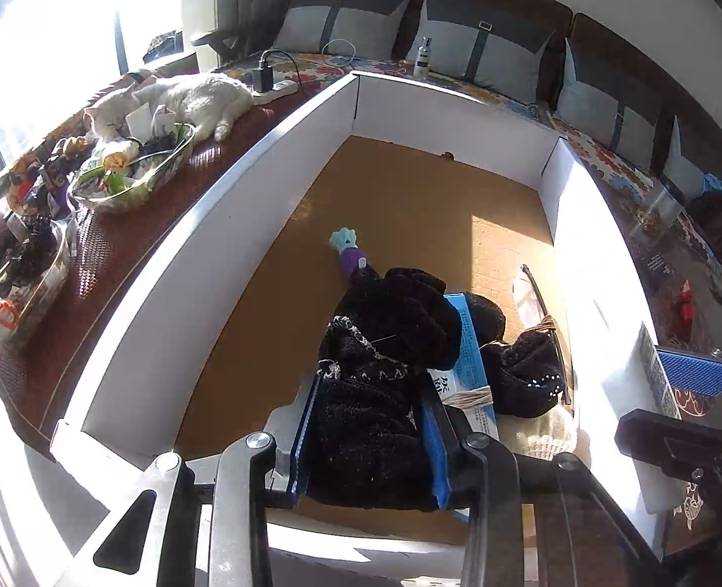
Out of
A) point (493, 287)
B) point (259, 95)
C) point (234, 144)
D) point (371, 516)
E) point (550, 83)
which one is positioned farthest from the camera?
point (550, 83)

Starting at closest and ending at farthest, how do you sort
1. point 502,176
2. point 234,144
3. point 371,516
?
1. point 371,516
2. point 502,176
3. point 234,144

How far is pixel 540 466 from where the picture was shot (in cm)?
6.6

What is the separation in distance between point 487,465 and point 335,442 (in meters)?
0.047

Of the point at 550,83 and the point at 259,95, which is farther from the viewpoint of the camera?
the point at 550,83

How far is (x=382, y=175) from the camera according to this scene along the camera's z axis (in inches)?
13.89

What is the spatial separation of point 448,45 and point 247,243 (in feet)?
4.092

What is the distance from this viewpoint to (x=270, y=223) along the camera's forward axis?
25.3cm

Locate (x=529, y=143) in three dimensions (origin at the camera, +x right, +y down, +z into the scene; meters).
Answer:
(0.228, -0.205, 0.340)

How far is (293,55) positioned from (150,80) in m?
0.621

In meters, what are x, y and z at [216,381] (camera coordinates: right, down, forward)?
(-0.102, 0.061, 0.194)

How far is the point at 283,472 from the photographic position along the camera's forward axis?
0.070 metres

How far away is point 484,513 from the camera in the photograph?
0.051m

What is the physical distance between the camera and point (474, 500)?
61mm

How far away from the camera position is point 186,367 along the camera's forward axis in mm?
173

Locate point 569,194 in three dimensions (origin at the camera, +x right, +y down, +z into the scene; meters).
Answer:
(0.243, -0.118, 0.290)

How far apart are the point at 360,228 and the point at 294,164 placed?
0.088 metres

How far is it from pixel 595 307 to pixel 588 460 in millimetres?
130

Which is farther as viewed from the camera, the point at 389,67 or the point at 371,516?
the point at 389,67

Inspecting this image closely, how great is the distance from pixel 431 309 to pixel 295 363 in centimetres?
12.6

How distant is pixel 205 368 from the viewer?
19.8 centimetres

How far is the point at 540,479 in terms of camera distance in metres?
0.062

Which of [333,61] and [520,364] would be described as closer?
[520,364]
